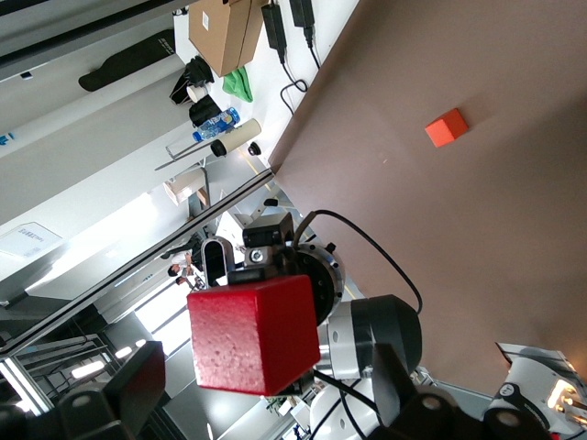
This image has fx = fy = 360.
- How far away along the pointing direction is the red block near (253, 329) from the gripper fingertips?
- 9 mm from the fingertips.
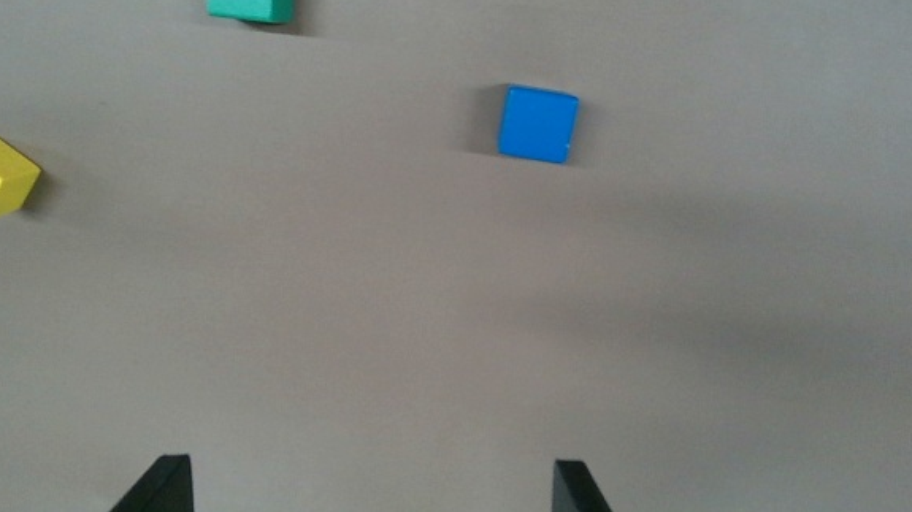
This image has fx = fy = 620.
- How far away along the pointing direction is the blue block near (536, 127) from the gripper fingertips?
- 303 mm from the fingertips.
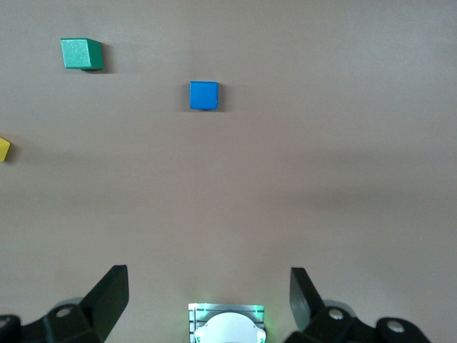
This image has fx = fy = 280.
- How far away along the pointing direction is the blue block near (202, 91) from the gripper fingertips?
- 368 mm from the fingertips.
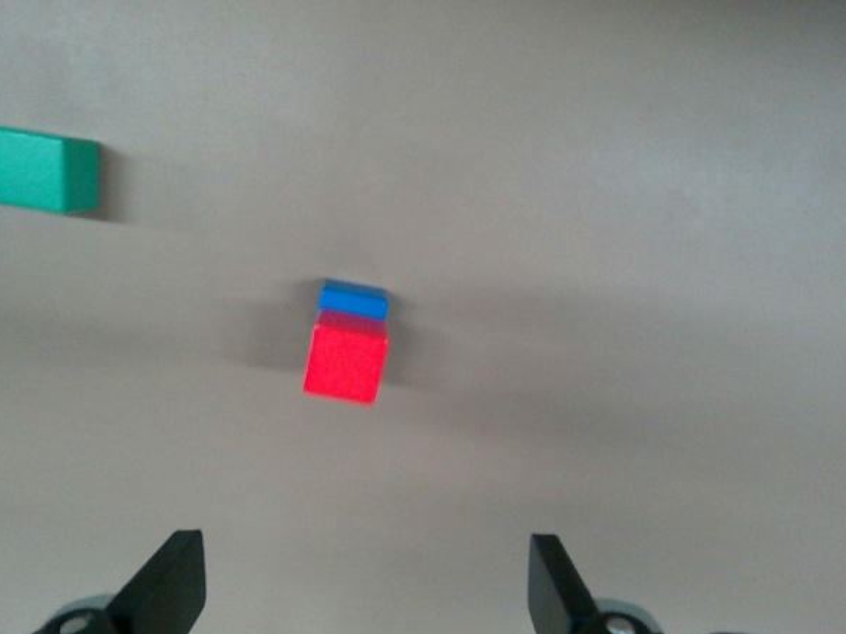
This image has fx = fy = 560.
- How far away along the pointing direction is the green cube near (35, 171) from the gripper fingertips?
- 221 mm from the fingertips.
